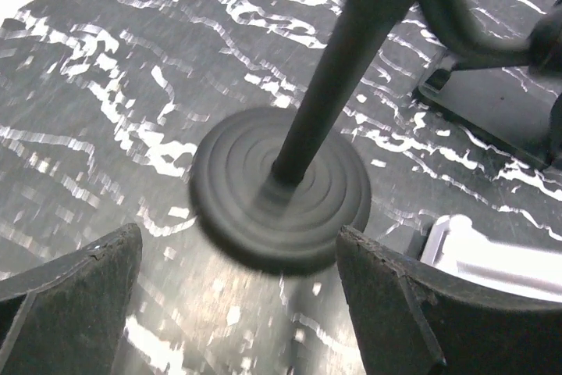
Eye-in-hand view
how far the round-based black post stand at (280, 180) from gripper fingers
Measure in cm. 6 centimetres
